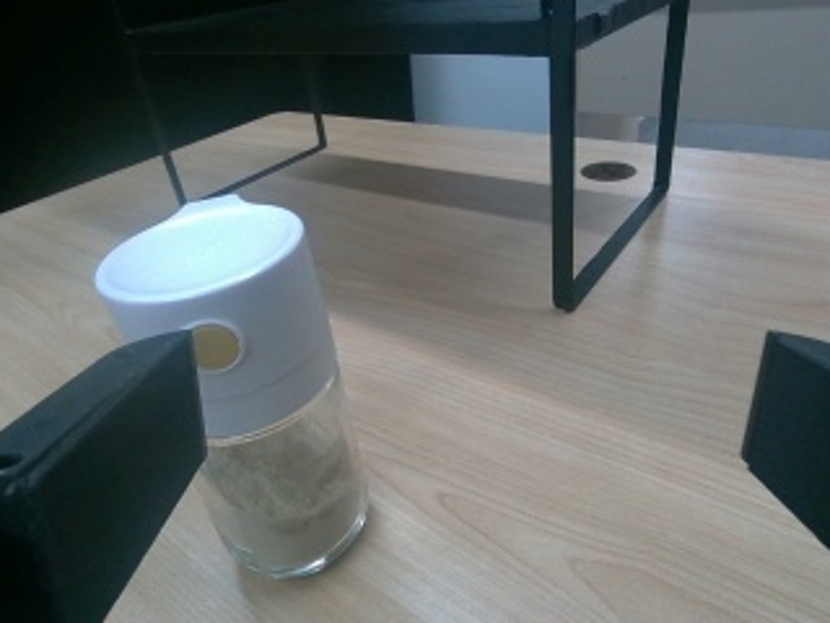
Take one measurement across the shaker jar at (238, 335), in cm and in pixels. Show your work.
True span ≈ 15.2 cm
Edges: (179, 214), (343, 547)
Span in pixels = √((343 − 179)² + (547 − 214)²) = 371 px
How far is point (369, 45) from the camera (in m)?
0.379
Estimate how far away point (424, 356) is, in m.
0.374
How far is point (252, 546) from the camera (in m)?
0.230
